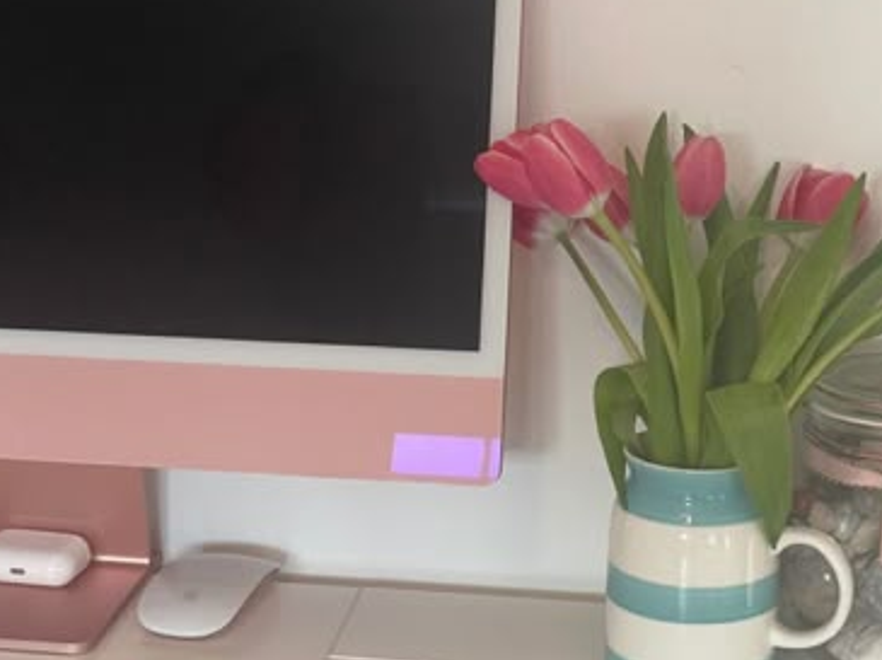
What's your best estimate of how long the tulip bloom @ (549, 170) is, in feet?

Roughly 0.2 ft

From this vantage point, how far off is the tulip bloom @ (549, 170), in feet?

Roughly 4.3 ft

